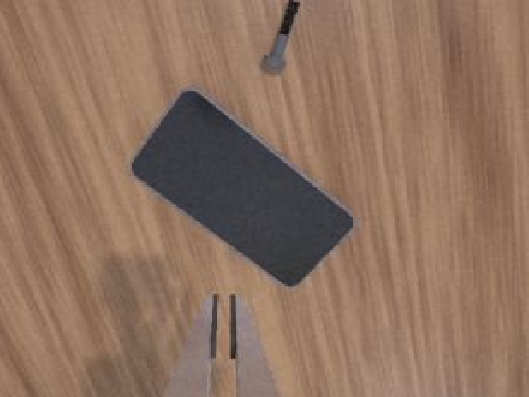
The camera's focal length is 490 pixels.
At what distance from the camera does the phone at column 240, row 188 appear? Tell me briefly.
That's 352 mm.
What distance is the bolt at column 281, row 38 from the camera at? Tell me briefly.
About 321 mm.
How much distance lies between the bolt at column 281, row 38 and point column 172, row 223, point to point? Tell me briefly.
My estimate is 150 mm.
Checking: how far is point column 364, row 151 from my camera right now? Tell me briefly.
Approximately 359 mm.
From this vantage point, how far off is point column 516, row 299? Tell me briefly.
405 mm from the camera.
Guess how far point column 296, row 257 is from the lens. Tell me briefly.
Close to 372 mm.
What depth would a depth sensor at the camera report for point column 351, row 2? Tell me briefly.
It's roughly 329 mm from the lens.
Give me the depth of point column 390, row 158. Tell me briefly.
Estimated at 362 mm.
